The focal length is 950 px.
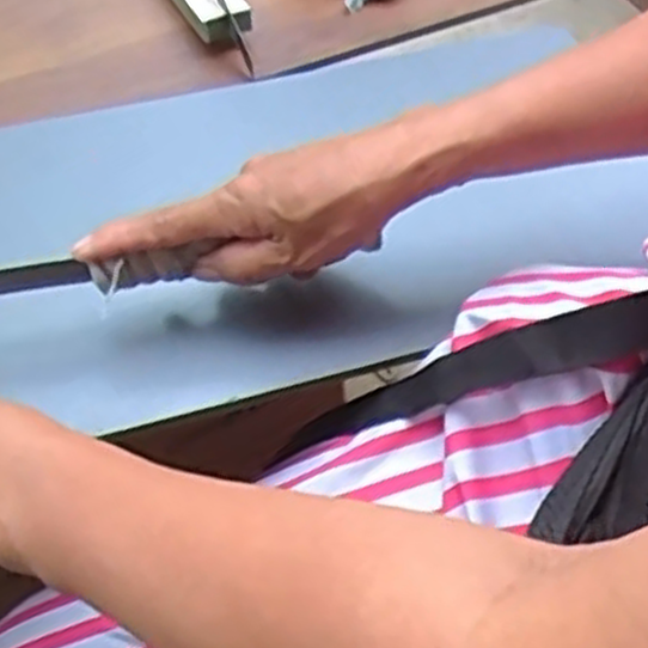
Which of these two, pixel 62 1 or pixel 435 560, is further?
pixel 62 1

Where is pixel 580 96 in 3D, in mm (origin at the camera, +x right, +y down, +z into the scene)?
(116, -103, 414)

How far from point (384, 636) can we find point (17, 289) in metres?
0.303

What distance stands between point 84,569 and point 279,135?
15.50 inches

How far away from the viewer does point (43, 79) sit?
2.104 feet

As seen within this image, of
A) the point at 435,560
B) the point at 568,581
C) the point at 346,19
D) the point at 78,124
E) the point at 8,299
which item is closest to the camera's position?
the point at 568,581

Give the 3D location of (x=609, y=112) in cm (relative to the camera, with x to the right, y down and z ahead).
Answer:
(13.1, -9.6, 41.8)

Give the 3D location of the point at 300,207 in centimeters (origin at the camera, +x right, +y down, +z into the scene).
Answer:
(-1.0, -5.2, 42.1)

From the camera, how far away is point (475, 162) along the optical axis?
422 mm

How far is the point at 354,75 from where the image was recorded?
25.36 inches

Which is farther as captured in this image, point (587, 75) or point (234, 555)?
point (587, 75)

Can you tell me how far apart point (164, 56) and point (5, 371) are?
266 mm

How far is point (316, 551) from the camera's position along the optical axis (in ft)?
0.830

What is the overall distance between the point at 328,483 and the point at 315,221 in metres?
0.126

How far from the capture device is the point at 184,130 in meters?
0.620

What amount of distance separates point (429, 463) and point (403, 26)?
0.352 meters

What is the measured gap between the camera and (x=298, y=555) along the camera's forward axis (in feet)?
0.839

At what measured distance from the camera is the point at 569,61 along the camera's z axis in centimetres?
42.1

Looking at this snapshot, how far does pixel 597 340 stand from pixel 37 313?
10.36 inches

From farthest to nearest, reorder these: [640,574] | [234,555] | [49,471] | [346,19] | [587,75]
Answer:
1. [346,19]
2. [587,75]
3. [49,471]
4. [234,555]
5. [640,574]

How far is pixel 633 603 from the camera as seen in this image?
179 millimetres

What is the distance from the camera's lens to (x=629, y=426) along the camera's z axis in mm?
348

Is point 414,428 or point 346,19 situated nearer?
point 414,428
